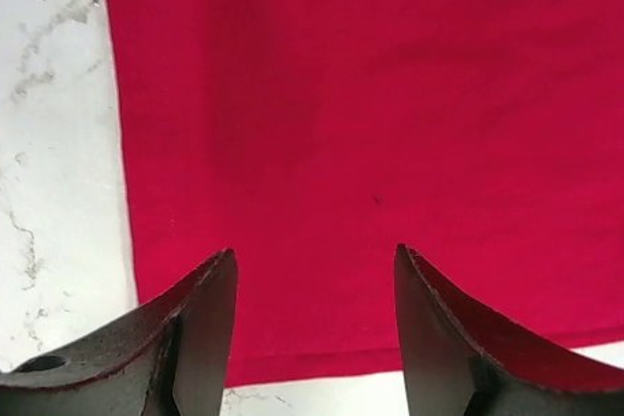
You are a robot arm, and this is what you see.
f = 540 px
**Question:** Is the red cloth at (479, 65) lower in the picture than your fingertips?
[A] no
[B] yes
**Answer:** [A]

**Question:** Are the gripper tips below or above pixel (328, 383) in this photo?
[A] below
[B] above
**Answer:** [B]

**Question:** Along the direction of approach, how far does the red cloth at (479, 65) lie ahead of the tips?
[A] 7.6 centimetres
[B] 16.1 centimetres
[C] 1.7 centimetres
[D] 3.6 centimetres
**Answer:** [A]

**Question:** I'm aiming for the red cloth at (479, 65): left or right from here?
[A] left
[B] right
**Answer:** [B]

